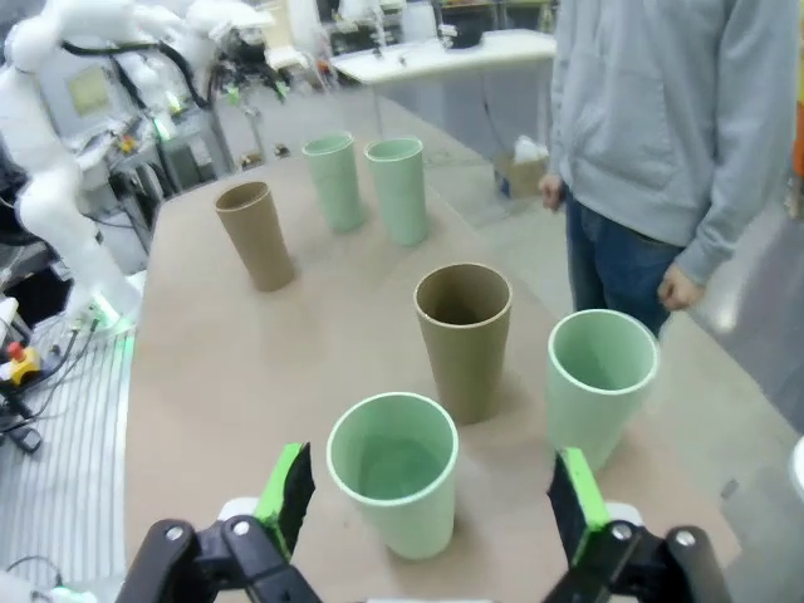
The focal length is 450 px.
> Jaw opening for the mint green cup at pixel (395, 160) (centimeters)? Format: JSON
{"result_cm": 7.2}
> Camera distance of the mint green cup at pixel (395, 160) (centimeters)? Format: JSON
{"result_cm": 62.8}
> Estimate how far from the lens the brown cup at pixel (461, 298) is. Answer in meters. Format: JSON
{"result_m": 0.445}
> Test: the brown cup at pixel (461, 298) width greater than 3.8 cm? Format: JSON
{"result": true}
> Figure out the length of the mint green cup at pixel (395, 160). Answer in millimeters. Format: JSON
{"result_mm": 172}
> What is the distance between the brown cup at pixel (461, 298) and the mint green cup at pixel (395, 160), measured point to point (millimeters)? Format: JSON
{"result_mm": 286}
